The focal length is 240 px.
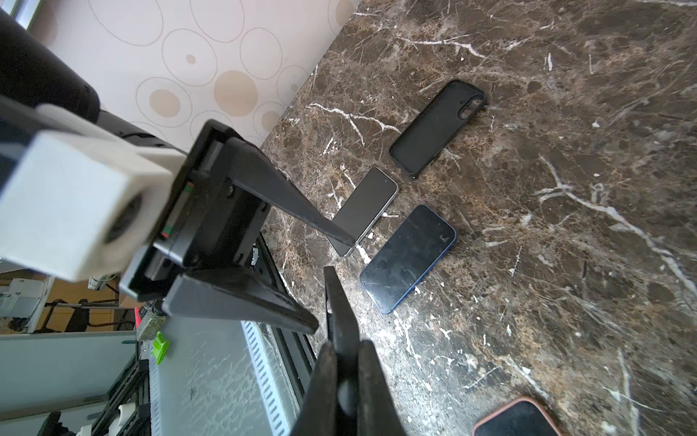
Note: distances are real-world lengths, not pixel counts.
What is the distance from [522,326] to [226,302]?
0.29 meters

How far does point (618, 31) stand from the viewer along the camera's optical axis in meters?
0.28

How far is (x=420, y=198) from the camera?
1.196 feet

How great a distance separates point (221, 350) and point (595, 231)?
0.64 m

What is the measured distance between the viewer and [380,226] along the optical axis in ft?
1.27

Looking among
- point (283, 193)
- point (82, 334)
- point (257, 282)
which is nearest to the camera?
point (283, 193)

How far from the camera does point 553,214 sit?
10.65 inches

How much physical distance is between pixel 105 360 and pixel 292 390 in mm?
2791

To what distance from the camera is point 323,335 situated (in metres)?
0.39

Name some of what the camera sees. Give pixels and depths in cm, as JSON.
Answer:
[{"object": "silver-edged phone", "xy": [367, 210], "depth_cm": 40.2}, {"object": "blue-edged phone", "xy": [409, 261], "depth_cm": 33.7}]

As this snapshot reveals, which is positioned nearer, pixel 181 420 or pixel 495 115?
pixel 495 115

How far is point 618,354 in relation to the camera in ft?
0.71

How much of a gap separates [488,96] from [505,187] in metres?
0.13

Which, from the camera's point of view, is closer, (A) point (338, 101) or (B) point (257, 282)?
(B) point (257, 282)

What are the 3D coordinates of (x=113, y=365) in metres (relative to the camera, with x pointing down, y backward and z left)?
(1.253, -2.177, 2.105)

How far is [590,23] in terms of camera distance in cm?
30.3

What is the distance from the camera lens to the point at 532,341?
0.823ft

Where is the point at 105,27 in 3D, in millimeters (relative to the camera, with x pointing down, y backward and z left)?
(-328, -454, 453)
